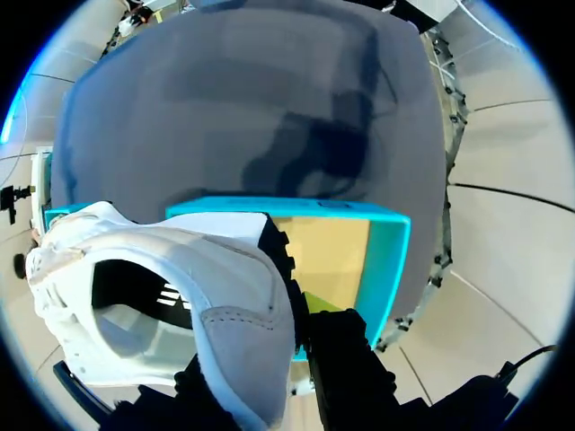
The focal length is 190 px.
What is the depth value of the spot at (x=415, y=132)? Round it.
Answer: 0.34 m from the camera.
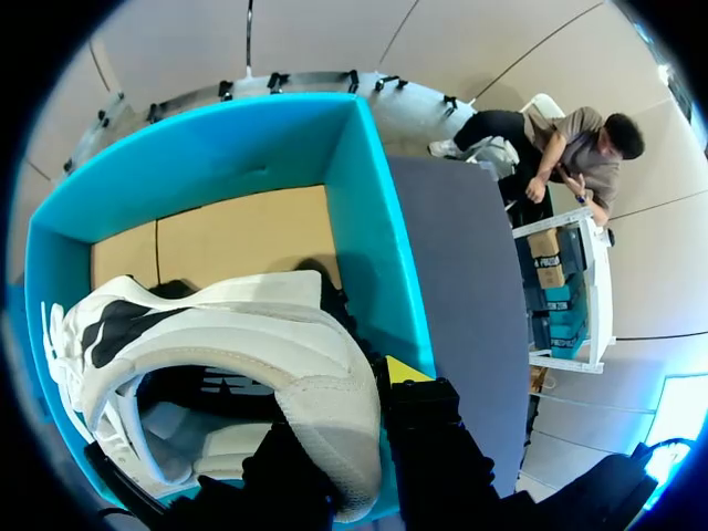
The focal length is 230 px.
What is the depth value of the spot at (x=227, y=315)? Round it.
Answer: 0.08 m from the camera.
